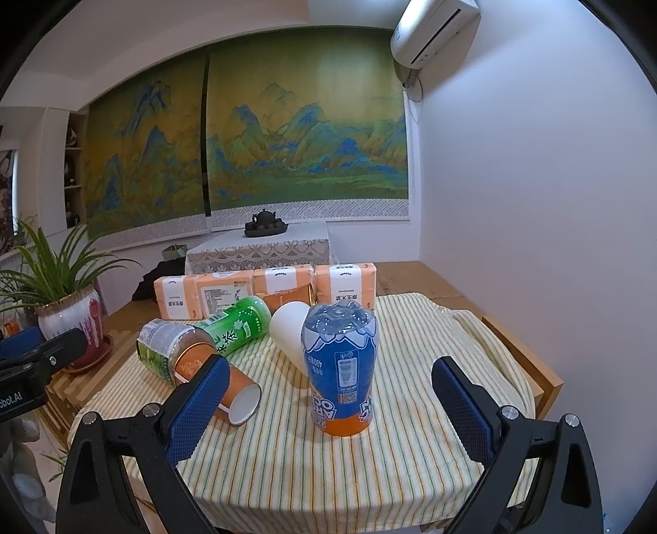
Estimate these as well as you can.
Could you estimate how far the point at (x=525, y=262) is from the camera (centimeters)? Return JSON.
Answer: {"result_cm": 74.2}
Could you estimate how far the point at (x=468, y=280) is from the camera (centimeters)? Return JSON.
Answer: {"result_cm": 119.5}
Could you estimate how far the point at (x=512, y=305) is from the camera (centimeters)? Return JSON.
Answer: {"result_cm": 83.6}
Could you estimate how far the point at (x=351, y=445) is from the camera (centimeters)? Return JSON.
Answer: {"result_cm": 20.8}
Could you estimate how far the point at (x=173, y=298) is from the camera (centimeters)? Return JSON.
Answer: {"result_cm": 44.3}
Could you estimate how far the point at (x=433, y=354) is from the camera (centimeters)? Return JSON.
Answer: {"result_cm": 32.9}
